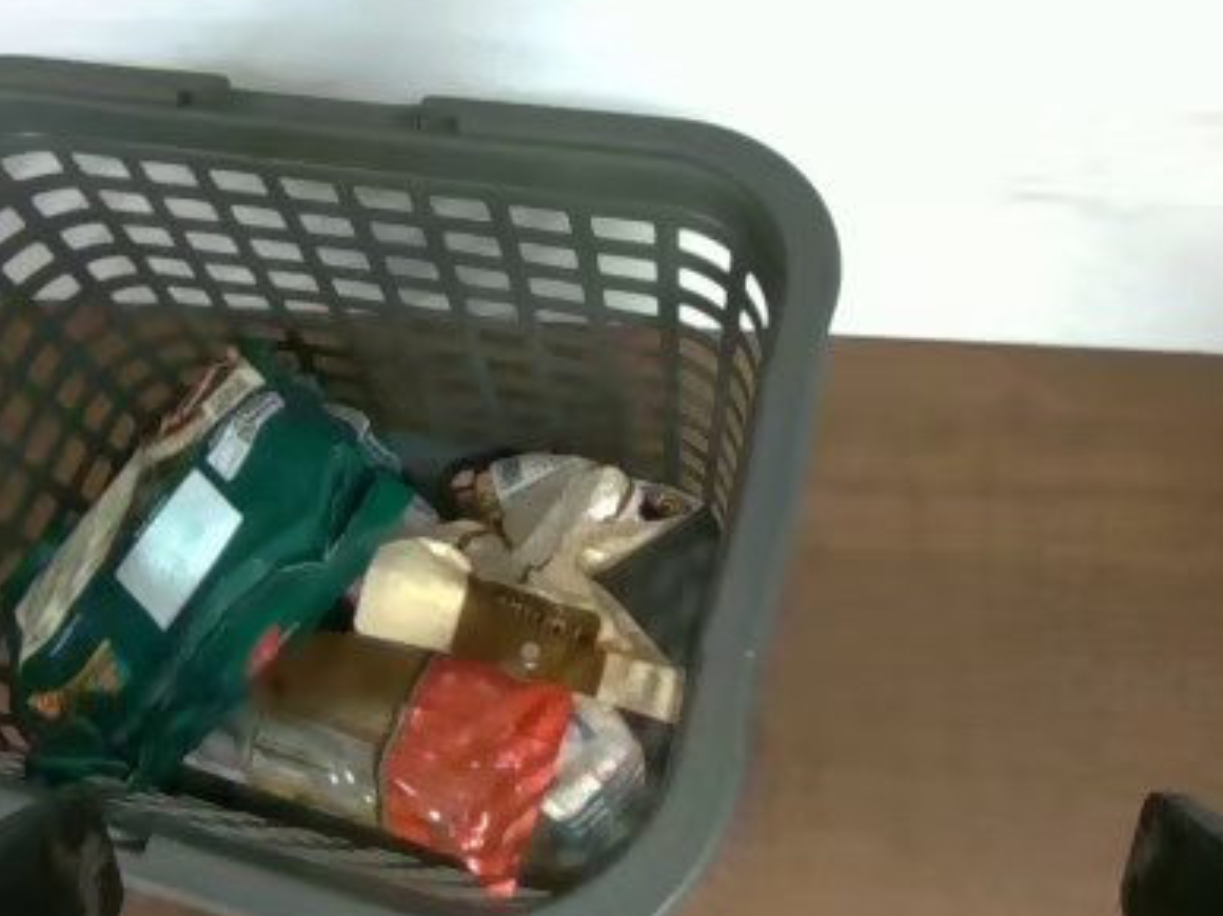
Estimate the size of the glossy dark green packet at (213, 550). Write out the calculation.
True size ~ 20.3 cm
Edge pixels: (30, 737), (340, 421)
Apparent size = sqrt((340 - 30)**2 + (737 - 421)**2) = 443 px
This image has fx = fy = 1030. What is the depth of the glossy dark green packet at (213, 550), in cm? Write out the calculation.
Depth = focal length * true size / apparent size = 1030 * 20.3 / 443 = 47.2 cm
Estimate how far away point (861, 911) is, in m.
0.514
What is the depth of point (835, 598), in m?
0.593
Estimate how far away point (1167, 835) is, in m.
0.088
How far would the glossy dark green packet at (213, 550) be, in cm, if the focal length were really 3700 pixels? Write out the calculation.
Depth = focal length * true size / apparent size = 3700 * 20.3 / 443 = 169.5 cm
